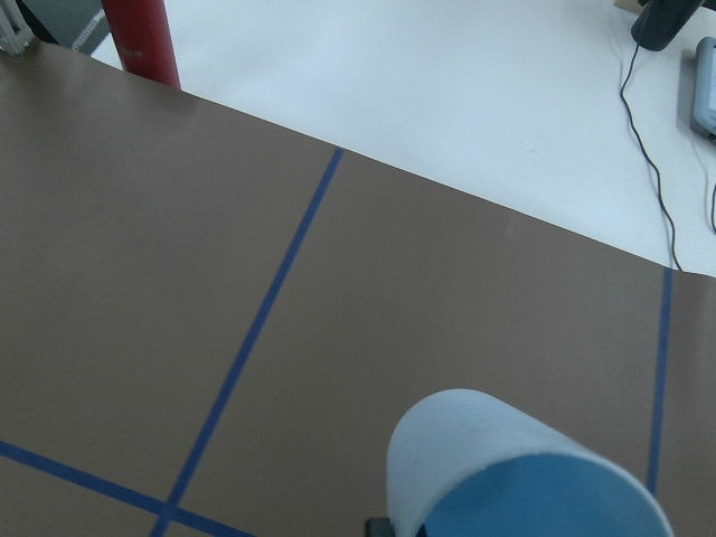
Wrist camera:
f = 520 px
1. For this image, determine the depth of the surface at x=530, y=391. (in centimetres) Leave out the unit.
50.3
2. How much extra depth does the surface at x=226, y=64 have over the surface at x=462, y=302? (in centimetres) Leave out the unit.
21.8
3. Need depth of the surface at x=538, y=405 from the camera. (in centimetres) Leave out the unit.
49.8
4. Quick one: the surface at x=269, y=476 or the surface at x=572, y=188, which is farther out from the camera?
surface at x=572, y=188
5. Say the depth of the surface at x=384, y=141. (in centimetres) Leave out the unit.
73.5
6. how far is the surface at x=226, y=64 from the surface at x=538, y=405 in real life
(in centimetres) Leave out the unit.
61.4
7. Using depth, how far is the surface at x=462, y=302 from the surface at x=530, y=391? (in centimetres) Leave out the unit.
10.7
